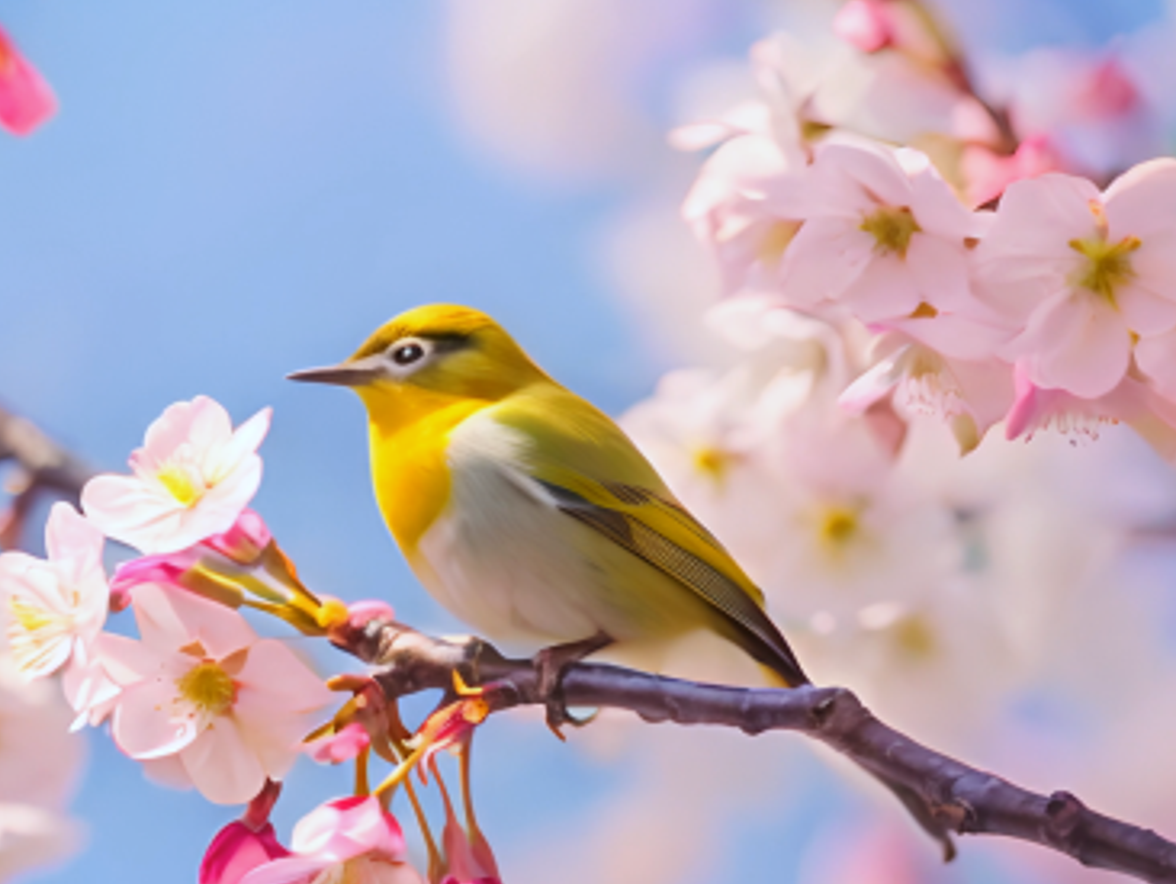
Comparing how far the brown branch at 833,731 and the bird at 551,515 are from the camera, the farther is the bird.
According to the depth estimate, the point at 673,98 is 304 millimetres from the camera.
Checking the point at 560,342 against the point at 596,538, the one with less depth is the point at 596,538.
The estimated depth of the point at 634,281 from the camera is 302 millimetres.
